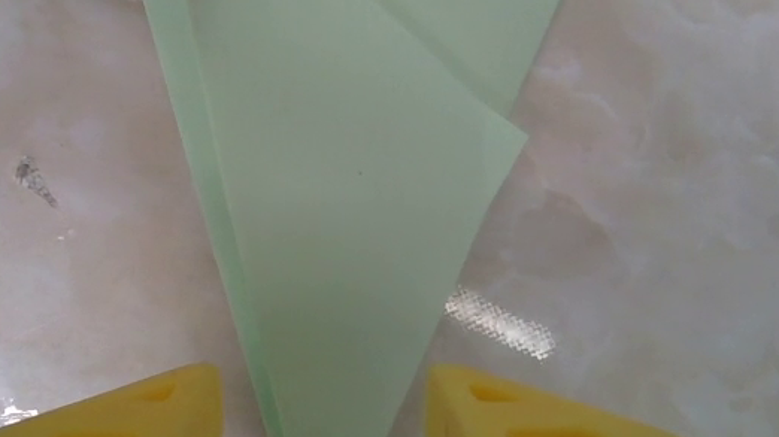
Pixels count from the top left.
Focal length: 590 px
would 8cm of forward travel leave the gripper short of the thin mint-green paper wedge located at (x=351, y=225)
no

